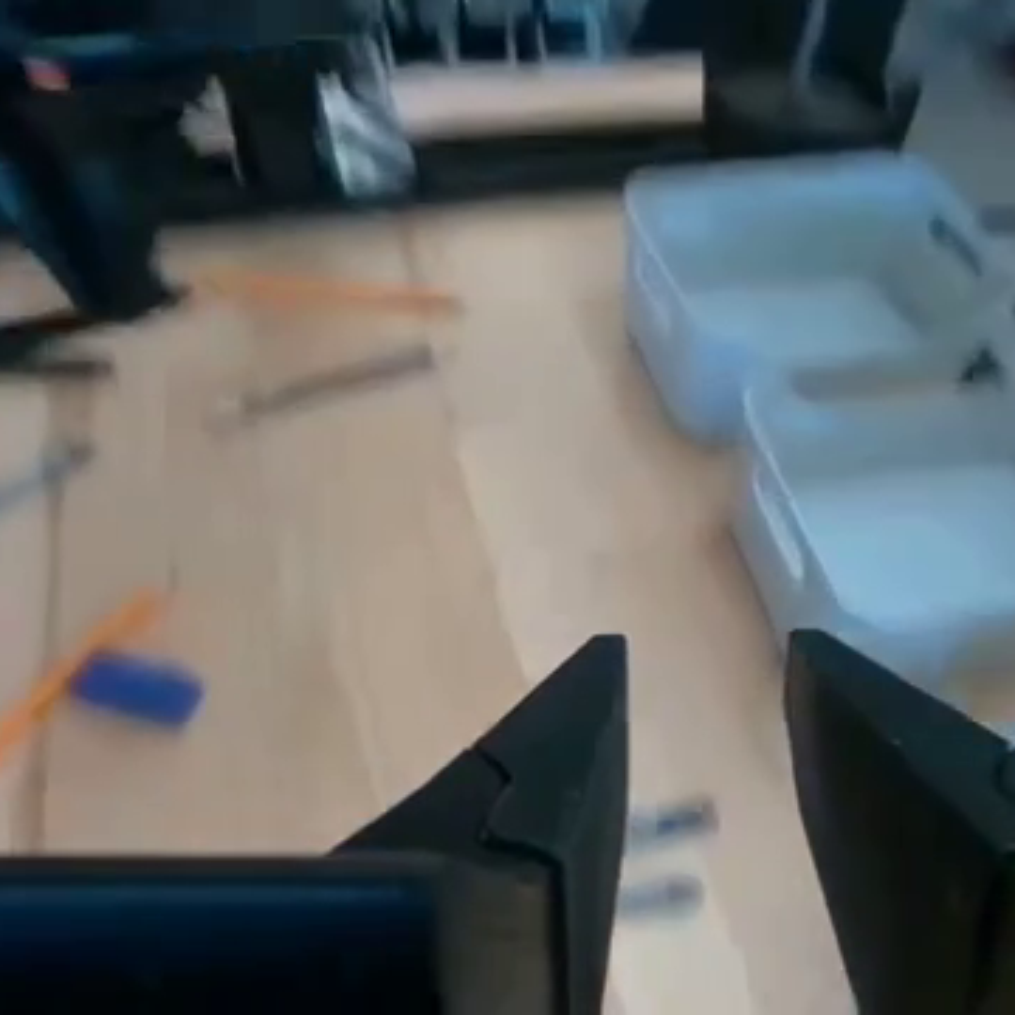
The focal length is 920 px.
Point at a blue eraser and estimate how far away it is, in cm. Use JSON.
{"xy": [133, 686], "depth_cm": 37.2}
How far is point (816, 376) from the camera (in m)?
0.47
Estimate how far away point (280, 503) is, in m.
0.44
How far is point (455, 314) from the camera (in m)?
0.55
